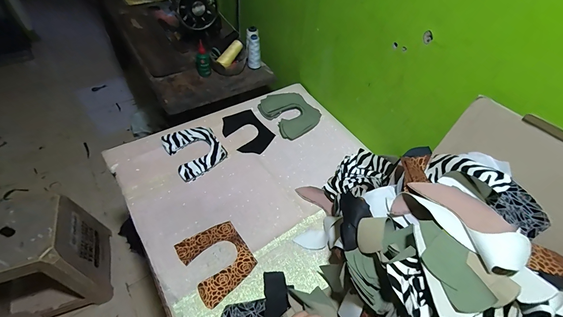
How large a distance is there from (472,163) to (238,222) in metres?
0.476

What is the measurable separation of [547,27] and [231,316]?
2.191 ft

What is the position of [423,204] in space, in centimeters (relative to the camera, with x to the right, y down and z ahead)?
(22.2, 7.2, 44.9)

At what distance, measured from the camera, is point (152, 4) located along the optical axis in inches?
47.14

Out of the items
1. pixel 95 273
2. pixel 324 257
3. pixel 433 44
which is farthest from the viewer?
pixel 95 273

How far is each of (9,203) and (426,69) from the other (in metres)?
1.300

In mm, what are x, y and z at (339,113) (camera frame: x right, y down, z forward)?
(175, -138, 874)

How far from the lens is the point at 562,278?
41.1 cm

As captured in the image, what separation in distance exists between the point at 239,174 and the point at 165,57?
631 millimetres

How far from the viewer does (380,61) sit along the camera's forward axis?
65.7 centimetres

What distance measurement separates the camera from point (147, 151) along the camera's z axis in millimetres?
744

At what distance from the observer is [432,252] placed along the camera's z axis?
15.25 inches

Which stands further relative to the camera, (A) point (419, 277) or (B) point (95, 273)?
(B) point (95, 273)

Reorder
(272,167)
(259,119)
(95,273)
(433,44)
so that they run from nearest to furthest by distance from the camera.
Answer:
(433,44)
(272,167)
(259,119)
(95,273)

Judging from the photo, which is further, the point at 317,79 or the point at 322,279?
the point at 317,79

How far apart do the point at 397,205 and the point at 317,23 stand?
21.68 inches

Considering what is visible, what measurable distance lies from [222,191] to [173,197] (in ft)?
0.369

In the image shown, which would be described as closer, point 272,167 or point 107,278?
point 272,167

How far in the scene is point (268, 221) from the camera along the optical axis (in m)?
0.658

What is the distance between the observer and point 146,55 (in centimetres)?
108.4

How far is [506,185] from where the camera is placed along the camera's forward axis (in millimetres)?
461

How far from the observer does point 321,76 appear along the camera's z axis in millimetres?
872

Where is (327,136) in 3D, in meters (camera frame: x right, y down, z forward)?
(0.129, -0.061, 0.810)
